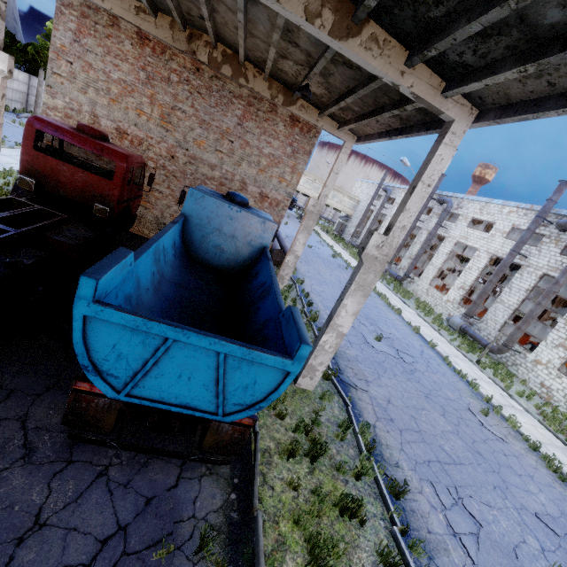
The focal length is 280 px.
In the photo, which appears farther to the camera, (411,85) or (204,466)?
(411,85)

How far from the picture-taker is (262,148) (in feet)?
41.8

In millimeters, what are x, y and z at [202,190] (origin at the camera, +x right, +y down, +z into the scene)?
(-2567, -2959, 8977)

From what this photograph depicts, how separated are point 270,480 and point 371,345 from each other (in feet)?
29.4

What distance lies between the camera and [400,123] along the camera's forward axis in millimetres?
8859

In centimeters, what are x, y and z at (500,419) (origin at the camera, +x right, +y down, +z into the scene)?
(920, 578, 1205)

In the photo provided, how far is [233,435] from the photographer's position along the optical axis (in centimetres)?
479

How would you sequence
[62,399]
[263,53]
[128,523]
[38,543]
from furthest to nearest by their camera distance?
1. [263,53]
2. [62,399]
3. [128,523]
4. [38,543]

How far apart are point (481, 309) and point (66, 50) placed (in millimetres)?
33190

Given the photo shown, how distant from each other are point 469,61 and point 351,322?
578cm

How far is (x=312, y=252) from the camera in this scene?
28156 mm

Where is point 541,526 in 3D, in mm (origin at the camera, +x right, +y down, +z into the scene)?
(6768, 6373, 7430)

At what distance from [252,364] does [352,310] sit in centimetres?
434

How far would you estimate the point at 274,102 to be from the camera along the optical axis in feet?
38.0

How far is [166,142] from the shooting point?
1216 centimetres

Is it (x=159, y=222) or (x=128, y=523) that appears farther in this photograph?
(x=159, y=222)

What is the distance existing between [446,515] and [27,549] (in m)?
7.65

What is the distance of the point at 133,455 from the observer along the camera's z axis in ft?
15.7

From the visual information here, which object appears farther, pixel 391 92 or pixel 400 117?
pixel 400 117

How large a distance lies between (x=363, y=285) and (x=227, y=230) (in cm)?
437

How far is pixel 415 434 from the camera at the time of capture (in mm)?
8664

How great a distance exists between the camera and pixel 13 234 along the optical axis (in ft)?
20.2

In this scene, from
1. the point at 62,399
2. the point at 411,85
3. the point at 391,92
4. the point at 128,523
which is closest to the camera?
the point at 128,523
